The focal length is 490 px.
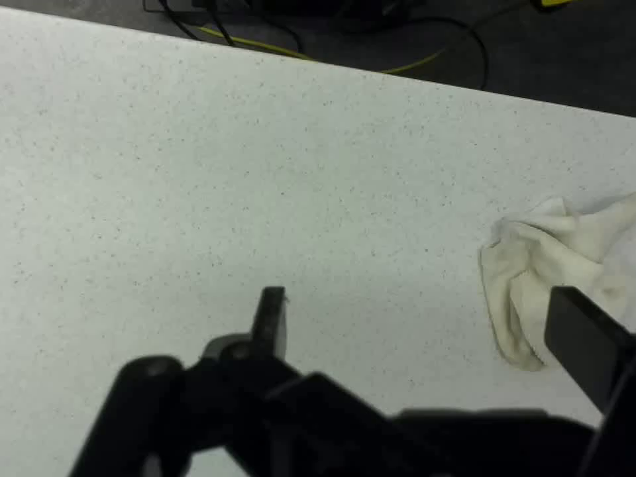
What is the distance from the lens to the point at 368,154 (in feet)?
1.404

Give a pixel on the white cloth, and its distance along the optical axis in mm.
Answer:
(546, 258), 446 mm

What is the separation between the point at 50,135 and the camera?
40.1 cm

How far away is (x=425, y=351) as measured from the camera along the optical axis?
480 millimetres

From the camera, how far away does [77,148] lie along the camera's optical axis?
0.405 m

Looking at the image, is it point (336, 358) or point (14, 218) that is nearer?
point (14, 218)

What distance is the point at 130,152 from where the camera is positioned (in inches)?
16.14

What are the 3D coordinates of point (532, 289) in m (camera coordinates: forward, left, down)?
(0.473, -0.209, 0.050)

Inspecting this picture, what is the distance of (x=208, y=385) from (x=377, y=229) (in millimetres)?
344

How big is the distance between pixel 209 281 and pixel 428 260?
0.204 meters

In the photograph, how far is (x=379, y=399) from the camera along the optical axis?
1.604 feet

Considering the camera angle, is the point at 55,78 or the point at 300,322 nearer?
the point at 55,78

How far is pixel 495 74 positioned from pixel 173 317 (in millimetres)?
1126

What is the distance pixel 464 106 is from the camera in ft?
1.388

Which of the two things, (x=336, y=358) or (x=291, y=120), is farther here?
(x=336, y=358)

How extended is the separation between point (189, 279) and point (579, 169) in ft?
1.209

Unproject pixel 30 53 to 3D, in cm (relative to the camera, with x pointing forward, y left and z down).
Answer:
(38.5, 22.7, -14.6)

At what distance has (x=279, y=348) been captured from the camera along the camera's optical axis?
13.0cm
